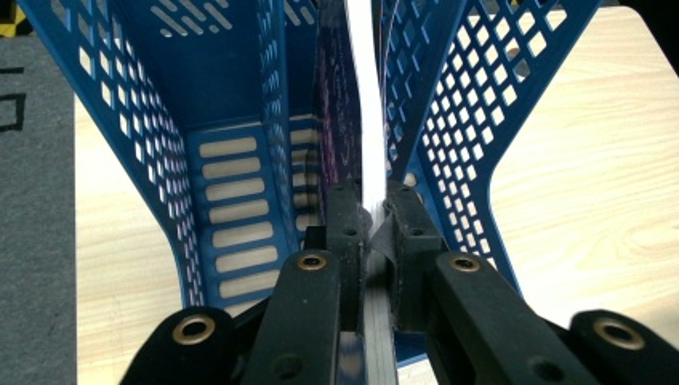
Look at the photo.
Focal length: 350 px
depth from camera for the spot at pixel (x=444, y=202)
36.5 cm
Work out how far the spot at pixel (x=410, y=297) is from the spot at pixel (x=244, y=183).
30.3 cm
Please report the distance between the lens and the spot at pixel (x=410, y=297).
8.2 cm
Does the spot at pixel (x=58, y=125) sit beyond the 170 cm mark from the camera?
no
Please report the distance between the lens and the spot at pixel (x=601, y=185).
43.0 cm
